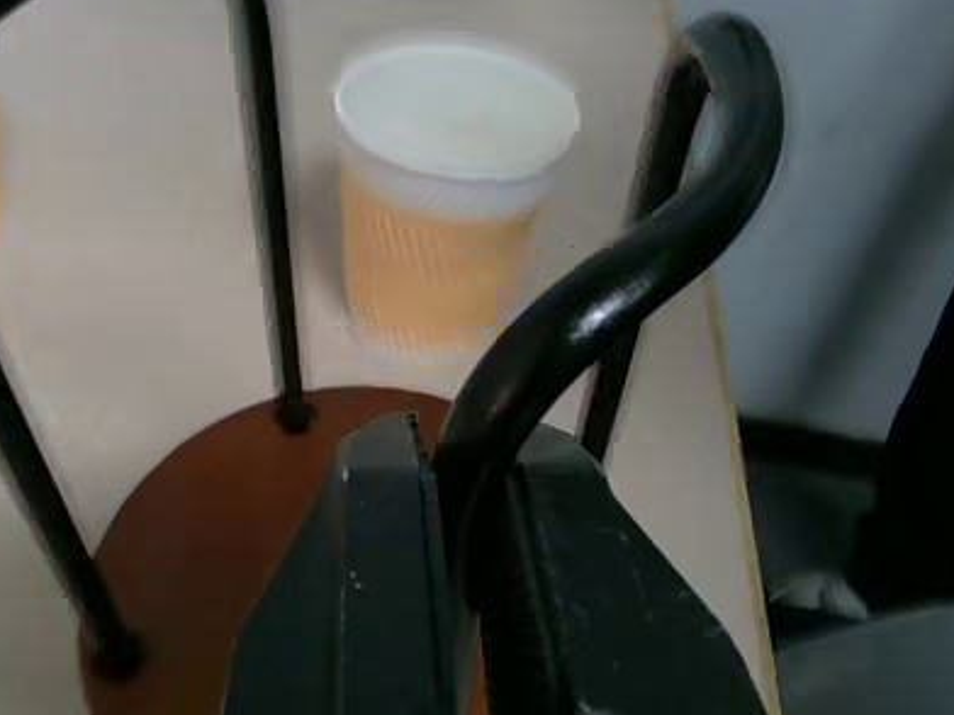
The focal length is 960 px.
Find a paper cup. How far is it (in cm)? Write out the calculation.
Position in the image: (456, 127)
Edges: (341, 194), (543, 194)
Span in the image = 543 - 341 = 202 px
Real span ≈ 6.2 cm
Distance = focal length · real span / span in the image = 960 · 6.2 / 202 = 29.5 cm
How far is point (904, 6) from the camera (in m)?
0.822
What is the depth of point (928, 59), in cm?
84.4
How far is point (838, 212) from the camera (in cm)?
94.6
